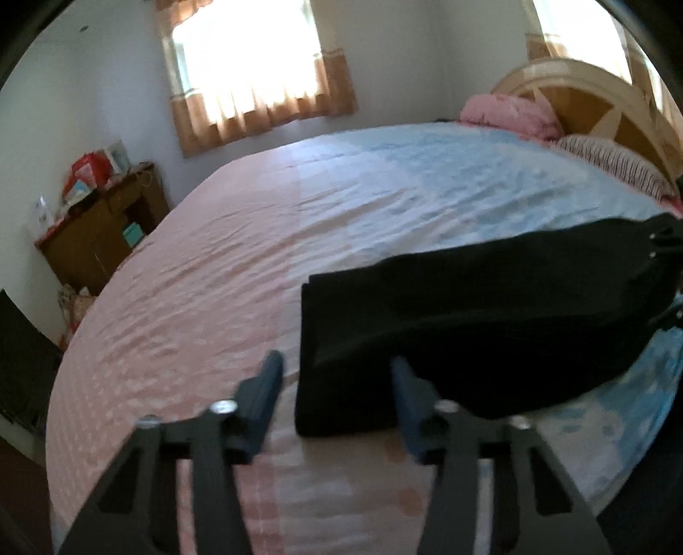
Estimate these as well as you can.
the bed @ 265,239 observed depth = 33.7 centimetres
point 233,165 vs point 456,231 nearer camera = Point 456,231
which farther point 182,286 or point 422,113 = Point 422,113
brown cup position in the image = Brown cup not found
